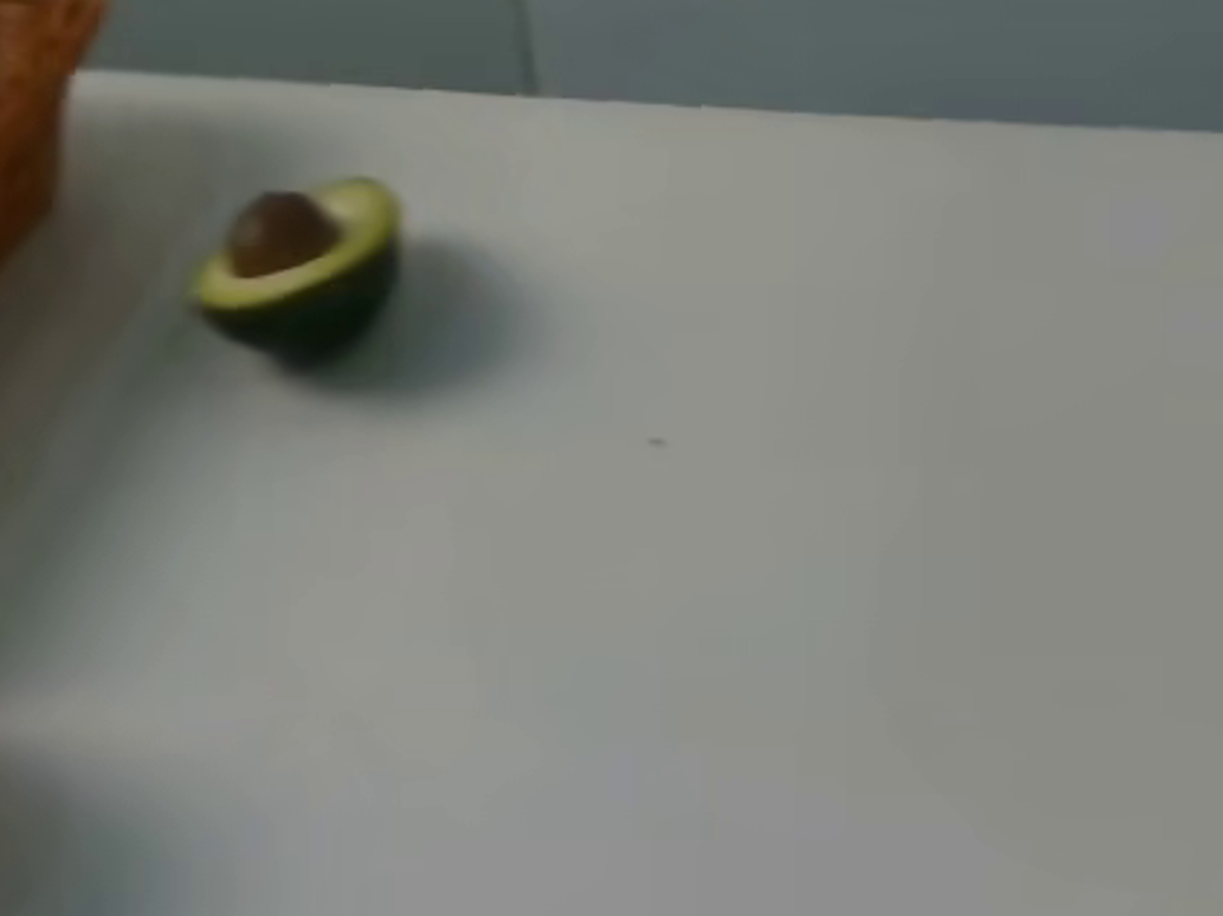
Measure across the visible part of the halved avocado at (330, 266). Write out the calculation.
Real size ≈ 6.4 cm
Edge pixels: (226, 335), (398, 222)
Apparent size = √((398 - 226)² + (335 - 222)²) = 206 px
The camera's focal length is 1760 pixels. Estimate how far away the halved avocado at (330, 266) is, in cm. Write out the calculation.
Distance from the camera = focal length · real size / apparent size = 1760 · 6.4 / 206 = 54.7 cm
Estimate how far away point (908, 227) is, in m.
0.60
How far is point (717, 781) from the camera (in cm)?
45.3
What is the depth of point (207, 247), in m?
0.59
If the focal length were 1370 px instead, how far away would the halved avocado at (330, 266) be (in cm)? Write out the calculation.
Distance from the camera = focal length · real size / apparent size = 1370 · 6.4 / 206 = 42.6 cm
